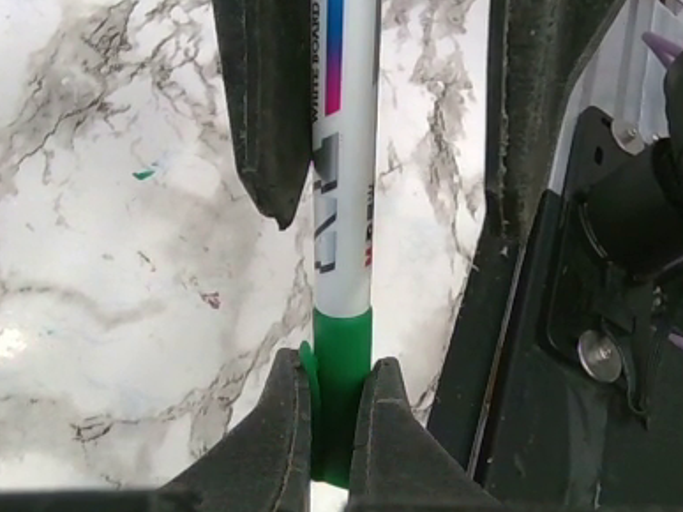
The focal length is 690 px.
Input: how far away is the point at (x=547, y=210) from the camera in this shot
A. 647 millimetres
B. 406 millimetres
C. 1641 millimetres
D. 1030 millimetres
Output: B. 406 millimetres
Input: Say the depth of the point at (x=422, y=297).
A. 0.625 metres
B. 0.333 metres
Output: B. 0.333 metres
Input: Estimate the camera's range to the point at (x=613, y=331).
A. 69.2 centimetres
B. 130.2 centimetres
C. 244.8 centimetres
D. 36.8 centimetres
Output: D. 36.8 centimetres
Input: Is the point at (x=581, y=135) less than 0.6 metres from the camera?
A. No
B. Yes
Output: B. Yes
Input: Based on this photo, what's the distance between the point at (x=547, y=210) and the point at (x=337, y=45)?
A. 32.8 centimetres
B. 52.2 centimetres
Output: A. 32.8 centimetres
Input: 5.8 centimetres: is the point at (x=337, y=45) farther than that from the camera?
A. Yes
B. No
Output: A. Yes
